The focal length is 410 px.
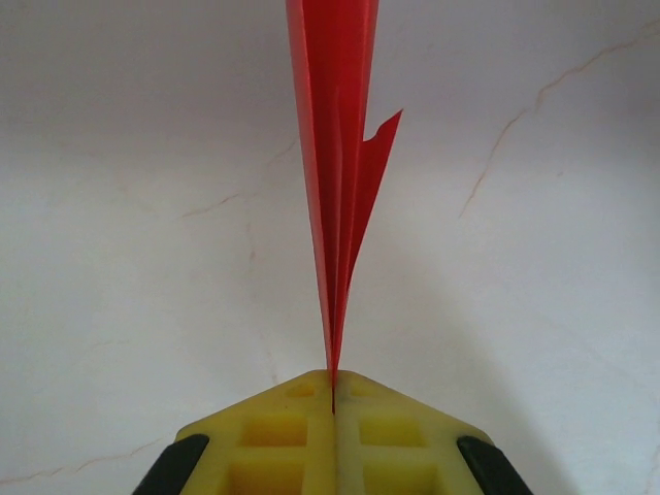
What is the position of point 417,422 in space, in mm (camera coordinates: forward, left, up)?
(70, -15, -30)

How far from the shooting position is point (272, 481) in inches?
2.37

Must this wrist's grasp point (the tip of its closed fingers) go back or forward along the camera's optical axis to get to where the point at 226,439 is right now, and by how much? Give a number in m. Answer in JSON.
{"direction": "back", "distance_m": 0.031}

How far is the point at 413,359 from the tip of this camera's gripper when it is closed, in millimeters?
157

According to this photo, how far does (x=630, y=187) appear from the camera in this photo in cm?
24.2

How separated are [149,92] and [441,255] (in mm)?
191

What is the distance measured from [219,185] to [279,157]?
0.125 feet

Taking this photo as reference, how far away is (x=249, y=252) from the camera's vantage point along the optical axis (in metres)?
0.23

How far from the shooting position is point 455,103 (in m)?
0.23

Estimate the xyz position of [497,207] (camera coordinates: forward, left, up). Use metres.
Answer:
(0.239, -0.100, 0.024)

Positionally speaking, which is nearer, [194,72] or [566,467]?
[194,72]

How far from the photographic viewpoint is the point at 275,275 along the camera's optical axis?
234 mm

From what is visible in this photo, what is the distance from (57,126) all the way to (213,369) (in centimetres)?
16.3

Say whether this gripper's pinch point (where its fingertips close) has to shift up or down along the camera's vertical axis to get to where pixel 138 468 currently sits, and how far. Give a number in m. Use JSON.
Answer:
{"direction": "down", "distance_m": 0.096}

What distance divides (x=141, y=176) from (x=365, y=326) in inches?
6.05

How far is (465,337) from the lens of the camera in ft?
0.79

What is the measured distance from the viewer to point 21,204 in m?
0.23

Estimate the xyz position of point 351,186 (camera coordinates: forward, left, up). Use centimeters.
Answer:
(9.4, -0.5, 1.4)

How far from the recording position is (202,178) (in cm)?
22.9

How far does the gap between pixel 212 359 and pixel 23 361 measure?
107 millimetres

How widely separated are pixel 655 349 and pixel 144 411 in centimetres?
31.0

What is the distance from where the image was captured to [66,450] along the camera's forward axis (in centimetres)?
23.2

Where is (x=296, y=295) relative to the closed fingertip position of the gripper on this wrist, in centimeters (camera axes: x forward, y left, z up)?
(14.1, 2.0, 0.6)
